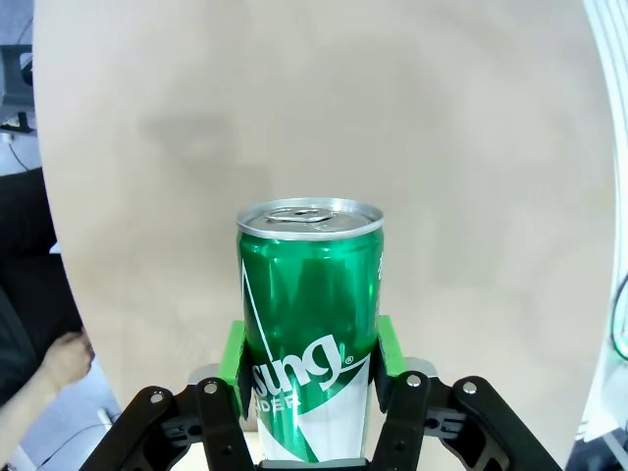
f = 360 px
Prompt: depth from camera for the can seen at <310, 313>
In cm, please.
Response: 10.9 cm

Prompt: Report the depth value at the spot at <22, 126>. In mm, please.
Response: 1063 mm

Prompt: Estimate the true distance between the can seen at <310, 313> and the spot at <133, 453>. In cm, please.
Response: 6.8 cm

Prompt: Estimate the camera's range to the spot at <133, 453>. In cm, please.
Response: 7.5 cm

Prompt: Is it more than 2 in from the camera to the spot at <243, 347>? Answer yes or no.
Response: yes

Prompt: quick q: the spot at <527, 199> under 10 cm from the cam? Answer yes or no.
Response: no

